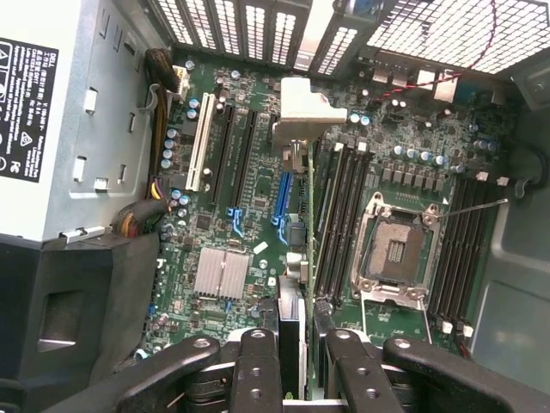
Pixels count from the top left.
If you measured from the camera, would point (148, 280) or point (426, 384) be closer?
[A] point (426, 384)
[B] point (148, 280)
[A] point (426, 384)
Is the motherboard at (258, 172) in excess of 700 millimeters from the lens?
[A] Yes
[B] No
[B] No
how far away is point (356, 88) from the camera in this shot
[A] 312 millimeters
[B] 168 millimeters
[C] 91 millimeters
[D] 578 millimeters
[A] 312 millimeters
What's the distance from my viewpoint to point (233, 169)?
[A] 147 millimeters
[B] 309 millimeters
[B] 309 millimeters
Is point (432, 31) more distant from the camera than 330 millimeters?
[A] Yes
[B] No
[B] No
